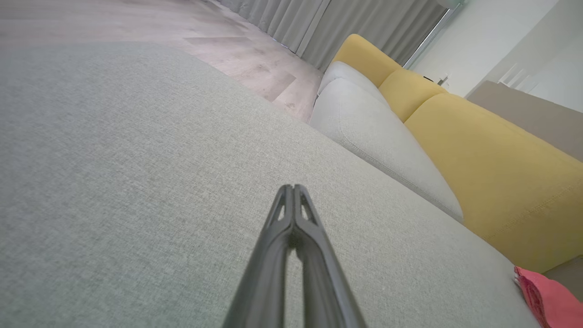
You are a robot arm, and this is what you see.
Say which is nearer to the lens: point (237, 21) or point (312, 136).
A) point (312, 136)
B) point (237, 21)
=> A)
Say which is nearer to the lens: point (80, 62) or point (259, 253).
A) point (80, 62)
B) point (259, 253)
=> B)
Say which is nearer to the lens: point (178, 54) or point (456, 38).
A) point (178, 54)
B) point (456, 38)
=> A)
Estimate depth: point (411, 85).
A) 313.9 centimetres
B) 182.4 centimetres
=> B)
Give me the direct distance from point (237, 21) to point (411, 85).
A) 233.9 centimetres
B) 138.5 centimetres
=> A)
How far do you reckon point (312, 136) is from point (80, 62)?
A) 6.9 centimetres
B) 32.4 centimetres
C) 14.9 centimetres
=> B)
